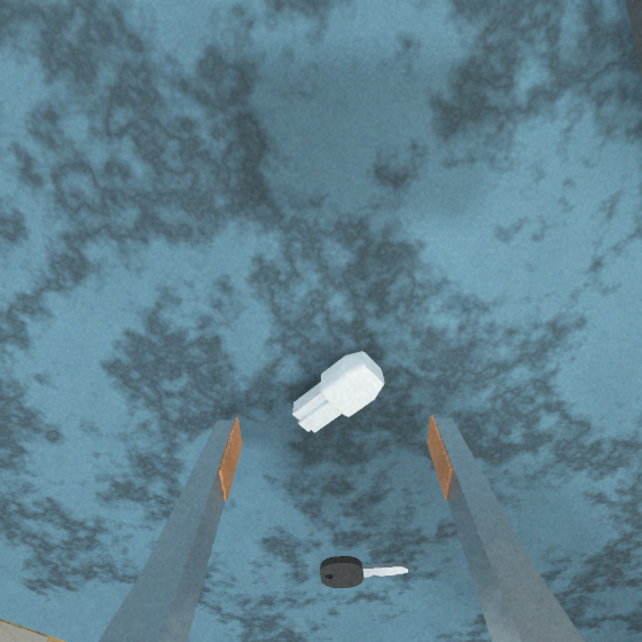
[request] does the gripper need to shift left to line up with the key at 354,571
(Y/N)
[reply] N
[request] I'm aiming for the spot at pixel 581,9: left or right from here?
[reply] The answer is right.
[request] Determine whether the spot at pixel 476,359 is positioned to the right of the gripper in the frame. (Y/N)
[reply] Y
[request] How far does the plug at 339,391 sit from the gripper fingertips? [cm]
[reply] Around 1.4 centimetres to the plug at 339,391.
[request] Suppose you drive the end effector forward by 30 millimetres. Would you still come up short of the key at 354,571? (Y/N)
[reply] N
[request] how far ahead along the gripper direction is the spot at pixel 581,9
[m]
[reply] 0.016 metres forward.
